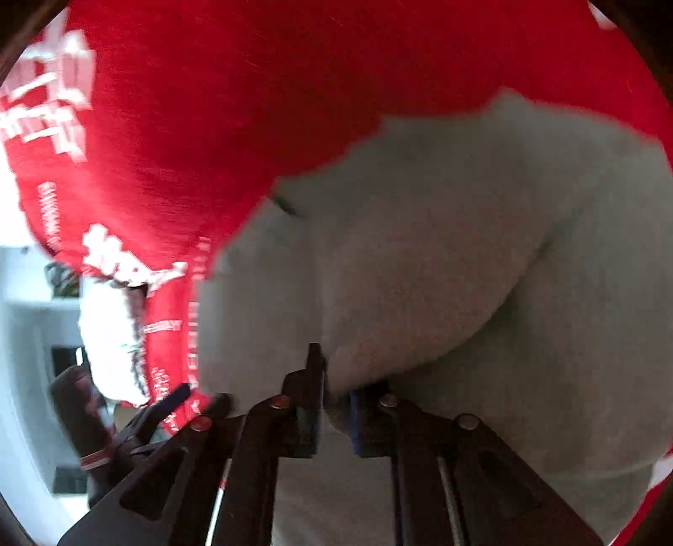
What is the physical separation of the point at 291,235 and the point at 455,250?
0.477 ft

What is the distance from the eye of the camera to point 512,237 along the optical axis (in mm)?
104

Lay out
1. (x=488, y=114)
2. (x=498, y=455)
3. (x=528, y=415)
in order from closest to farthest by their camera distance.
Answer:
1. (x=498, y=455)
2. (x=528, y=415)
3. (x=488, y=114)

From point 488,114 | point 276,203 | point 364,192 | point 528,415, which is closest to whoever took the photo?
point 528,415

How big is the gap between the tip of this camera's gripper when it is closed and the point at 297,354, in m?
0.067

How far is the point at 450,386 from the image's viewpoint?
11.0 cm

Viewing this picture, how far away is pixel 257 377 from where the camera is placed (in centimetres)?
21.4

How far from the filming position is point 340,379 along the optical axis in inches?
3.91

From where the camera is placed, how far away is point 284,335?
0.204 m

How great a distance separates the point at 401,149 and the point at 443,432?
17.0 cm

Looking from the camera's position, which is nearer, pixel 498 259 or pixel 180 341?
pixel 498 259

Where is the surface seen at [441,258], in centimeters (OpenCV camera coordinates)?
(5.7, -1.4, 12.6)

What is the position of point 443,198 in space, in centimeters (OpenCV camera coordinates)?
(6.5, -5.0, 13.4)

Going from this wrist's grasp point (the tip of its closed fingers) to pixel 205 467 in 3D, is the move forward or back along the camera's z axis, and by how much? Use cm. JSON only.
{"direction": "back", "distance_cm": 7.6}

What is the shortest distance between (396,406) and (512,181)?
12.6 centimetres

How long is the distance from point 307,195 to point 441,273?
0.143 meters

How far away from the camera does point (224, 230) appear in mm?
324

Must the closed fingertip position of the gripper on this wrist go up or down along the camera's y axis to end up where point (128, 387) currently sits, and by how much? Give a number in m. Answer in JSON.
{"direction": "down", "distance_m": 0.312}

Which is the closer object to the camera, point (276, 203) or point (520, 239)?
point (520, 239)

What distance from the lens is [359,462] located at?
0.134 m

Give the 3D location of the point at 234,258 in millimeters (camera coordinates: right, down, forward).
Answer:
(-115, -32, 294)

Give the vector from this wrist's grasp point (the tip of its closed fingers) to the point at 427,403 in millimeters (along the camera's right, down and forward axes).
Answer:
(47, 22, -17)

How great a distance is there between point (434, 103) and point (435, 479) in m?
0.194

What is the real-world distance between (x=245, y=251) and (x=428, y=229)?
0.683ft

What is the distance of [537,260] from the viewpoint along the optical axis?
95mm

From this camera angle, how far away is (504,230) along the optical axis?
107 millimetres

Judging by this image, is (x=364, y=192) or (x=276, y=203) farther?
(x=276, y=203)
